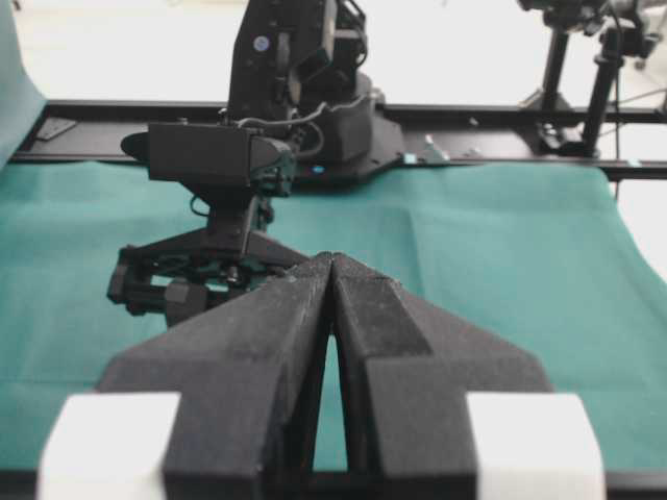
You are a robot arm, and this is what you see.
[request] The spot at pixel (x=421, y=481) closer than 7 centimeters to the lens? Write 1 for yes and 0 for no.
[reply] 1
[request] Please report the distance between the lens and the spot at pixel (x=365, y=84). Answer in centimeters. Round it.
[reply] 67 centimeters.
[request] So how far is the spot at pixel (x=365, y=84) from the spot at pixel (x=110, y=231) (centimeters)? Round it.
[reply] 29 centimeters.
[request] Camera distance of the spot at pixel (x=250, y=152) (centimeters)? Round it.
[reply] 33 centimeters.
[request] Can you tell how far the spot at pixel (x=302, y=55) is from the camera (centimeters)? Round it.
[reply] 47 centimeters.
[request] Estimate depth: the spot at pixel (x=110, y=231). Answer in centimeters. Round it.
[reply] 59 centimeters.
